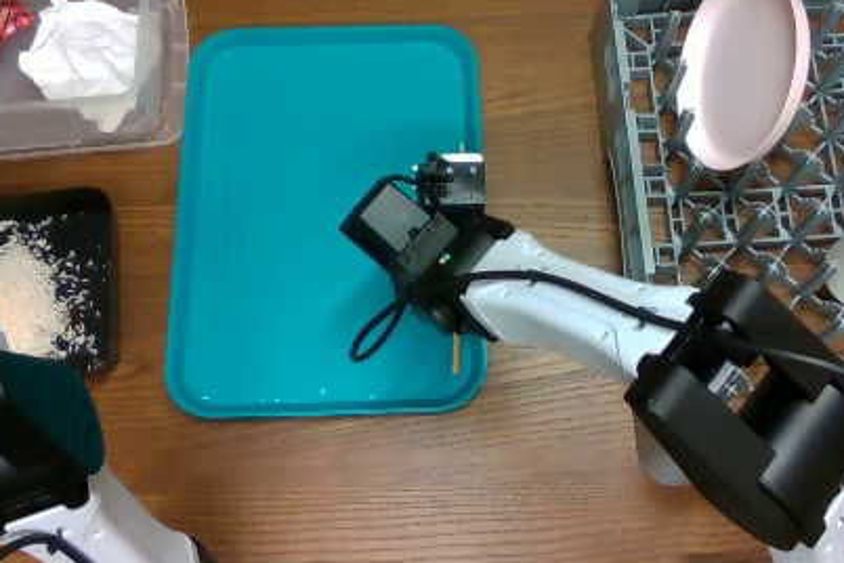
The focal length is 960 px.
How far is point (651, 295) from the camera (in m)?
0.532
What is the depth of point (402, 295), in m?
0.847
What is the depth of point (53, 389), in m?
0.479
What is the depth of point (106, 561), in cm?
57.6
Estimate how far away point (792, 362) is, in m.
0.494
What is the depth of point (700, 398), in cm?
47.9
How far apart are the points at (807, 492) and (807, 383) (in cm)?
5.5
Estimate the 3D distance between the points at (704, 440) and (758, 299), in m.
0.078
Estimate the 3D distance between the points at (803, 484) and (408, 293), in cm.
42.7
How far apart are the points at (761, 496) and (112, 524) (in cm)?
36.9
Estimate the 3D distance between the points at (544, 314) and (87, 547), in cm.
29.9
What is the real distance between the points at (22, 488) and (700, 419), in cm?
34.3
